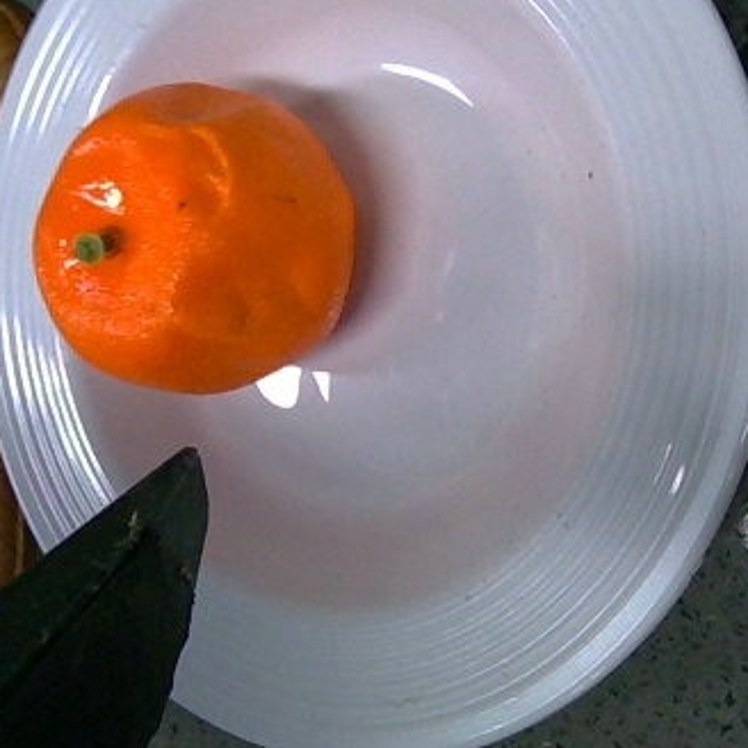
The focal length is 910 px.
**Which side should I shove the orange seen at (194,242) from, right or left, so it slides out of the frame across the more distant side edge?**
left

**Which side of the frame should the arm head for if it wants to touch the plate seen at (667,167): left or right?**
right

